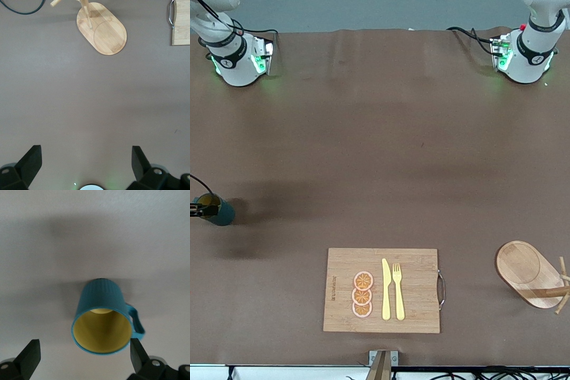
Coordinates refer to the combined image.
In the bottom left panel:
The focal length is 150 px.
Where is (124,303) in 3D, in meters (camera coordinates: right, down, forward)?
(0.043, 0.027, 0.227)

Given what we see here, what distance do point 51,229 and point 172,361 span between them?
0.382 metres

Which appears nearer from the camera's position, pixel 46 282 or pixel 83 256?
pixel 83 256

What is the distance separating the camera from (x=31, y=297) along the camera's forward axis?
0.293 m

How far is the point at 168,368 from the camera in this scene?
10.2cm

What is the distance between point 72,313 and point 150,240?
0.634 feet

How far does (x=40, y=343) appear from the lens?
34.5 cm

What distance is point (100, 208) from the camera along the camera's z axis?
0.222m

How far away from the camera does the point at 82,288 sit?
0.917 ft

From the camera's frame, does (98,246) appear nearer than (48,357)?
Yes

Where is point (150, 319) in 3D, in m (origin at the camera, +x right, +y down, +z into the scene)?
(0.112, 0.068, 0.304)

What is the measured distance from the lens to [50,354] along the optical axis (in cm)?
36.0

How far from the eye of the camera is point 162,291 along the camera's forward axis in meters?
0.277

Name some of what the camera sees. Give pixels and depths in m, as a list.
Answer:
- cup [102,316]: 0.291 m

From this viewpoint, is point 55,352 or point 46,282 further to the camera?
point 55,352

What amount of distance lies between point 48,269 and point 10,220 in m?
0.093

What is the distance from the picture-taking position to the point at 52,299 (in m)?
0.293

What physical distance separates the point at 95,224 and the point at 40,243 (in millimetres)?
95
